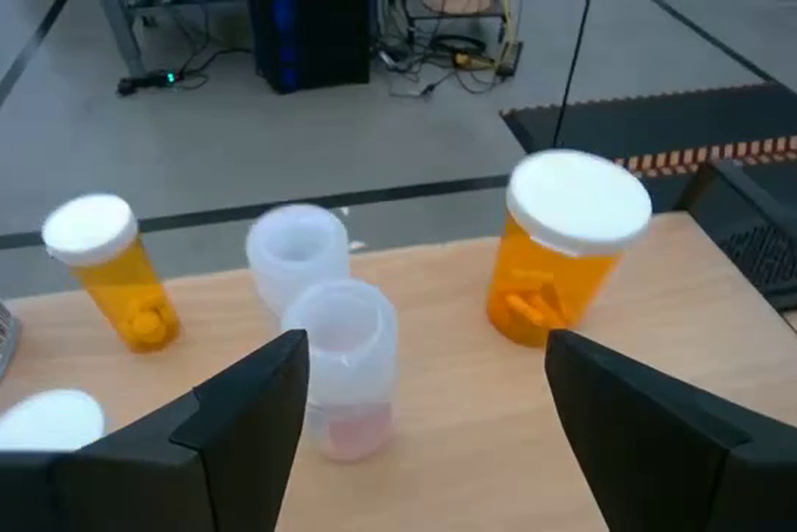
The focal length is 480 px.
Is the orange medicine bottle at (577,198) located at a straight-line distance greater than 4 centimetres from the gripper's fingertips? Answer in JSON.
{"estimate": true}
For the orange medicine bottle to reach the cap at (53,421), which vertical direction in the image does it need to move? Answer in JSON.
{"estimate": "down"}
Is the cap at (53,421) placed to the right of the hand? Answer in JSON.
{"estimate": false}
